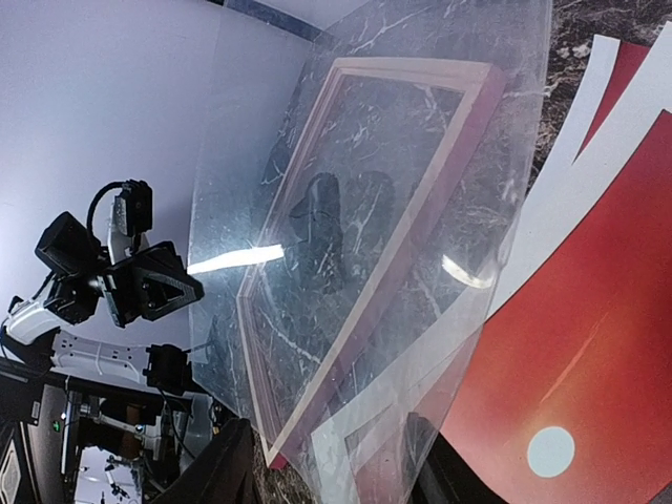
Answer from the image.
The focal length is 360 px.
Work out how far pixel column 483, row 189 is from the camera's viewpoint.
about 21.5 cm

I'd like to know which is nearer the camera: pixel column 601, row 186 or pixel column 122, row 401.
pixel column 601, row 186

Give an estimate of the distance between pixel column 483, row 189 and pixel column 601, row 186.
about 8.5 cm

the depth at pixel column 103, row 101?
about 62.3 cm

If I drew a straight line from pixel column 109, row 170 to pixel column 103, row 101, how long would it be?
about 15.4 cm

